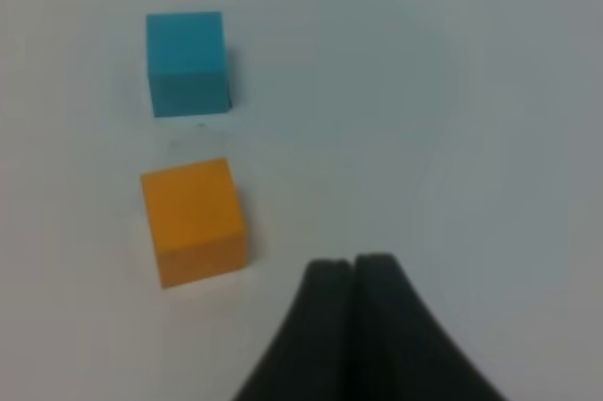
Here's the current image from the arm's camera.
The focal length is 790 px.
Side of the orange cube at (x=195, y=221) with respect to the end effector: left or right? left
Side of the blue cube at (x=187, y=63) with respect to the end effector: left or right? left
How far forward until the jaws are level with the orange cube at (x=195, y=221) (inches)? 8.2 in
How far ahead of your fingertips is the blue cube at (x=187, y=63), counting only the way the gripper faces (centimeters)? 29.0 cm
